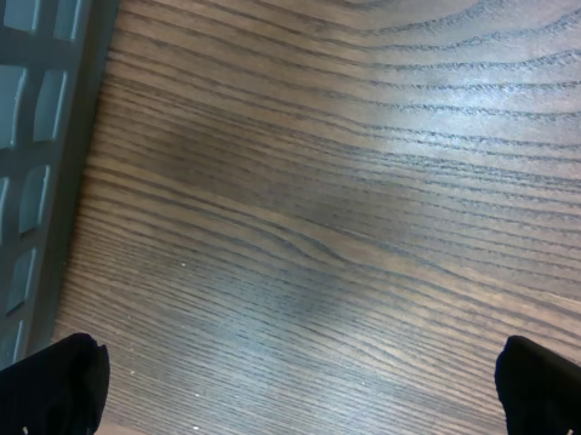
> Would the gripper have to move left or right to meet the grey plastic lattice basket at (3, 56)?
Hmm, left.
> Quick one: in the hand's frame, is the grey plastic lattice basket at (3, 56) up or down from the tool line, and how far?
It's 6.5 cm up in the gripper's frame.
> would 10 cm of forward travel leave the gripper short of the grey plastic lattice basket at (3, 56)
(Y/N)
N
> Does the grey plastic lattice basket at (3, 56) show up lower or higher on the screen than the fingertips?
In the picture, the grey plastic lattice basket at (3, 56) appears higher than the fingertips.
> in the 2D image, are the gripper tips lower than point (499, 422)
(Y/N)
N.
